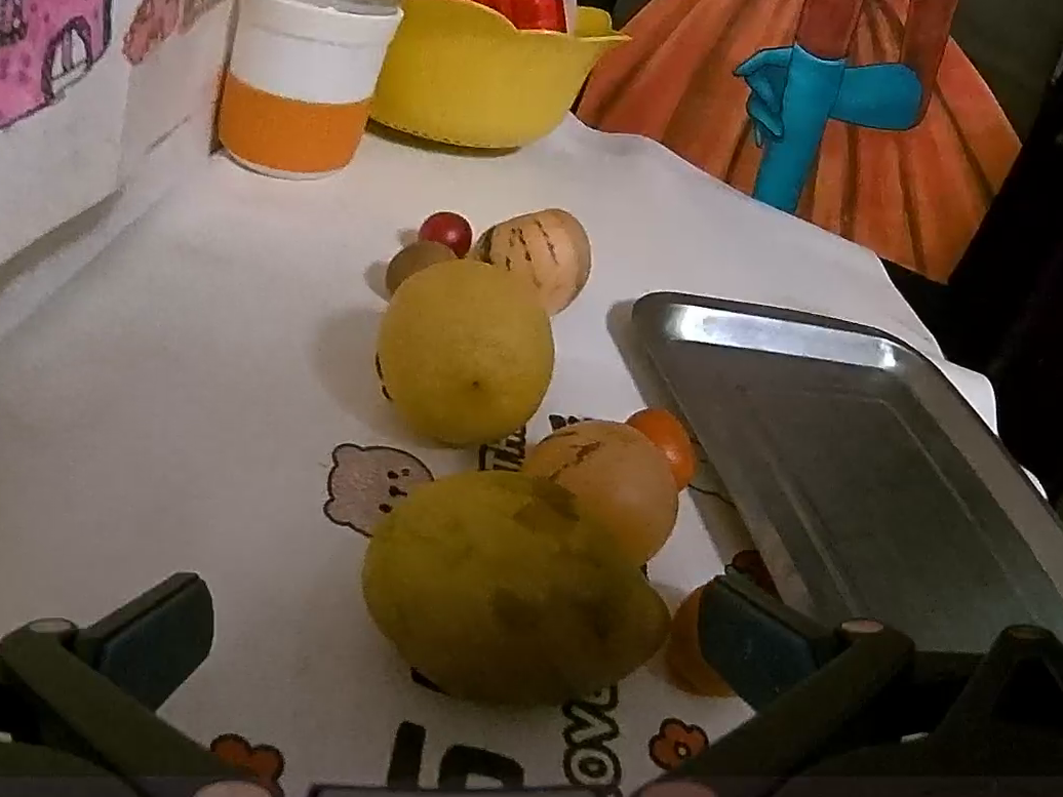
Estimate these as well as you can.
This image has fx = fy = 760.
(1) Judging by the image, how wide do you think the yellow round fruit at column 490, row 581 is in metres?
Solution: 0.058
(2) I need to know which of the yellow round fruit at column 490, row 581 and the white cloth at column 166, row 419 is farther from the camera.
Solution: white cloth
